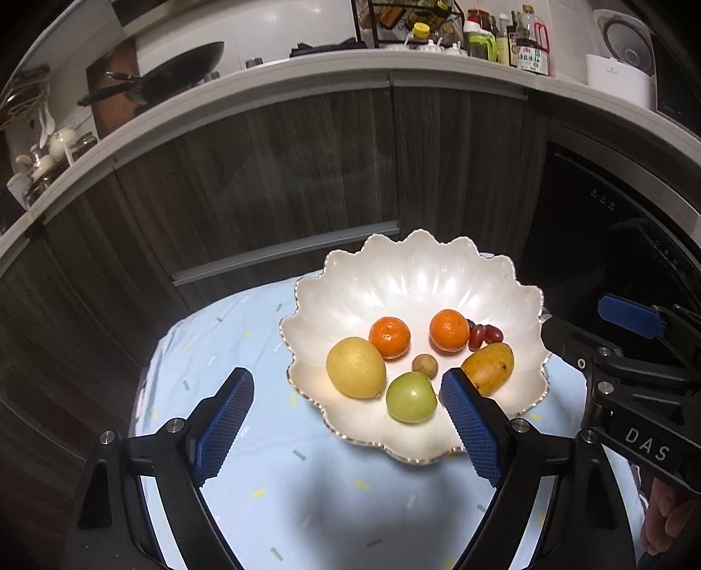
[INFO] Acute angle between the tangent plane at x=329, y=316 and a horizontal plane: 47°
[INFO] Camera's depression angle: 42°
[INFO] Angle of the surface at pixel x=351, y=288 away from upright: 42°
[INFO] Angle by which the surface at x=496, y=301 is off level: 54°
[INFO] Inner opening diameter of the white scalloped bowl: 10.6 inches
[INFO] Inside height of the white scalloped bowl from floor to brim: 2.4 inches
